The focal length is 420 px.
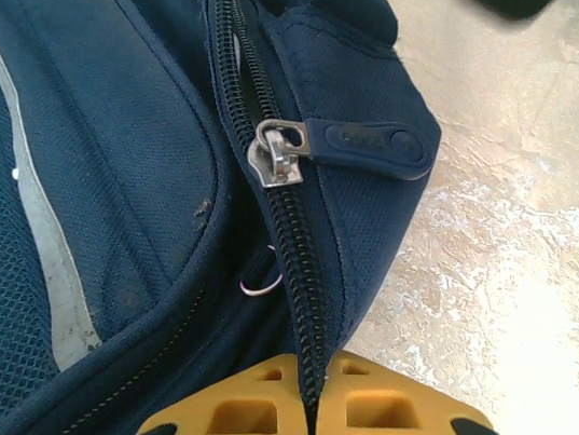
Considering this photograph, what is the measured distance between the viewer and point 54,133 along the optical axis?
11.8cm

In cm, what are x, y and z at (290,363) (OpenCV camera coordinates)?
(0.0, 2.9, 8.3)

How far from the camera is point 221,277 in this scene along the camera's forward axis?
4.00 inches

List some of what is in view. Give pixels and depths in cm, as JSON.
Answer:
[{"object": "zip", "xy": [301, 285], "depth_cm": 7.6}, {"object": "student bag", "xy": [107, 144], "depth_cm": 11.5}, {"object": "metal slider", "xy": [275, 157], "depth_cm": 8.1}]

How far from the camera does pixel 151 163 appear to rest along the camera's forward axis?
4.32 inches

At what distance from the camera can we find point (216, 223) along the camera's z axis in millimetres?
100

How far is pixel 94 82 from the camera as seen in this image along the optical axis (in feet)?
0.406

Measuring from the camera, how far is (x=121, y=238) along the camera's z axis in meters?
0.103

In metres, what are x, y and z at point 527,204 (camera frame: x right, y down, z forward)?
(0.109, -0.006, 0.186)

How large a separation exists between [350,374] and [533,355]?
0.114m

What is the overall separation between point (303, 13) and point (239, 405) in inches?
3.73

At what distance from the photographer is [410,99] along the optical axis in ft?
0.381

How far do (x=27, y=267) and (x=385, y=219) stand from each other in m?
0.088

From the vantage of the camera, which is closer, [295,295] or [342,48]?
[295,295]

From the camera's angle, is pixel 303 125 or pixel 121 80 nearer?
pixel 303 125

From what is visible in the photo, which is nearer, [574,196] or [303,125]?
[303,125]

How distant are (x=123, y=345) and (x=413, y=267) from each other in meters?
0.124

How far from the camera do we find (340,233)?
0.275ft
